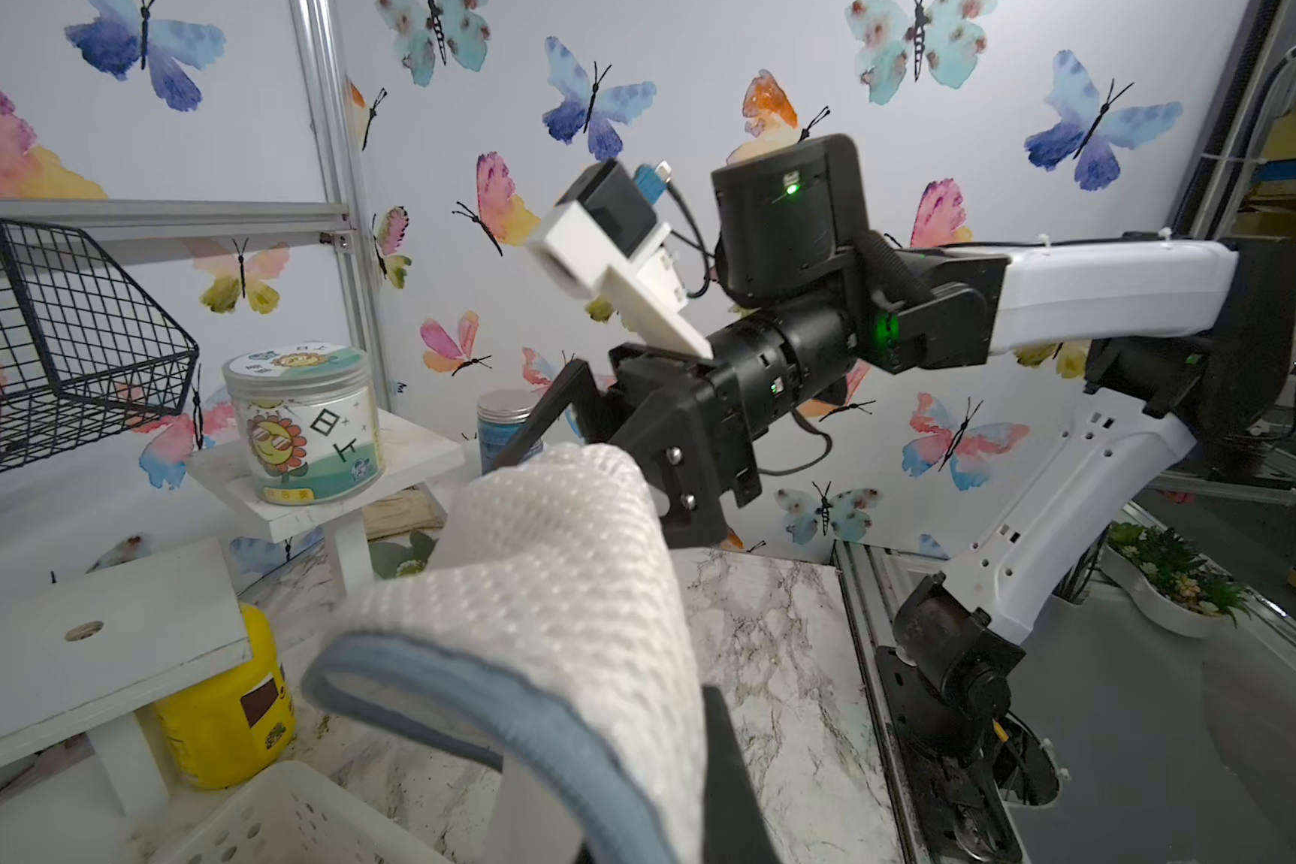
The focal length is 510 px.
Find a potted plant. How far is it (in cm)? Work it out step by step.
Position in the image: (1179, 586)
Edges: (1143, 613), (1195, 549)
Size in the image = √((1195 - 1143)² + (613 - 549)²) = 82 px
Real size ≈ 11.6 cm
Distance = focal length · real size / size in the image = 510 · 11.6 / 82 = 72.1 cm
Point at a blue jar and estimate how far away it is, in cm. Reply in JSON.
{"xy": [503, 407], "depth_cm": 50.8}
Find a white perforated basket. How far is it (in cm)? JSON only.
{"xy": [293, 820], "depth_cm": 34.5}
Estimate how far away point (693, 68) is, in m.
0.599
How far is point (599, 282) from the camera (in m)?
0.195
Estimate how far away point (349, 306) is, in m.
0.732
